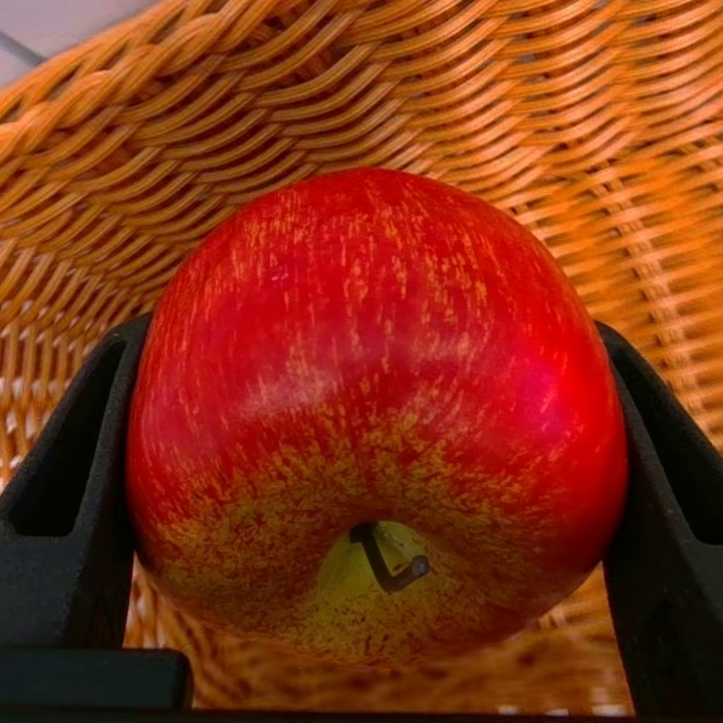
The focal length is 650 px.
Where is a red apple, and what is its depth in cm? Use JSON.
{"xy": [377, 398], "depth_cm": 7.1}
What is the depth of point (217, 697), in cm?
19.1
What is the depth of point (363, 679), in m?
0.181
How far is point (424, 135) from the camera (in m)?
0.150
